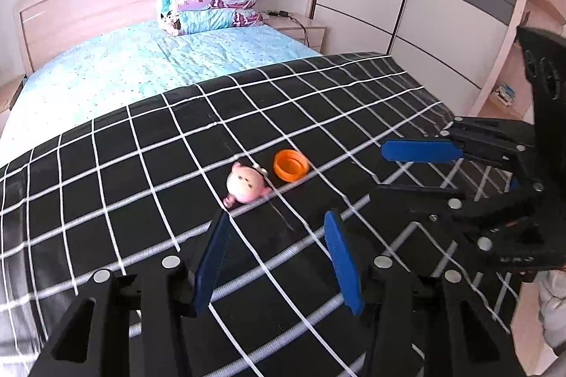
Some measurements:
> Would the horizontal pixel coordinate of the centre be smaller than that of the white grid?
no
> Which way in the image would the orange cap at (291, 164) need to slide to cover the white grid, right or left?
left
